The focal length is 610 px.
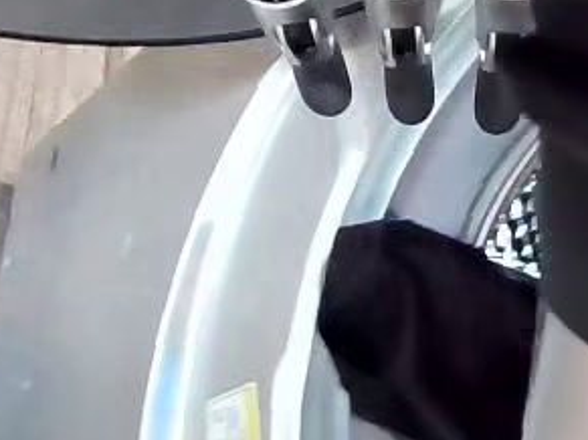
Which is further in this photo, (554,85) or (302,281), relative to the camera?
(302,281)

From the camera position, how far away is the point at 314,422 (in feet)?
0.654

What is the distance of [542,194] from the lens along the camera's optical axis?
6.7 cm

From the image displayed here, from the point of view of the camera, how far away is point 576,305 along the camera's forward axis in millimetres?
68

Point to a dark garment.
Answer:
[423, 346]

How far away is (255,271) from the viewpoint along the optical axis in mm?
231

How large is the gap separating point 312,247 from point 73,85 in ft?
1.282

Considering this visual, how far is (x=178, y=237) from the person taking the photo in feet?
0.855

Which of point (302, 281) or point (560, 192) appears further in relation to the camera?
point (302, 281)

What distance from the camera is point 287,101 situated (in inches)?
9.37

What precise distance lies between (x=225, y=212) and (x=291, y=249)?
0.037 meters

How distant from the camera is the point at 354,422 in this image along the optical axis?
0.198 metres

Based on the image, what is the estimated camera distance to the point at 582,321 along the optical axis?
2.70 inches

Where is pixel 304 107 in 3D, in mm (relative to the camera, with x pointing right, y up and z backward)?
(4, 42, -233)

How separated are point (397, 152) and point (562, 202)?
15.2 centimetres

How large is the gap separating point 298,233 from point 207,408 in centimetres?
6.8

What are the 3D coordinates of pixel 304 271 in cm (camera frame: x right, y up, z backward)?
(0.4, -1.8, -21.7)
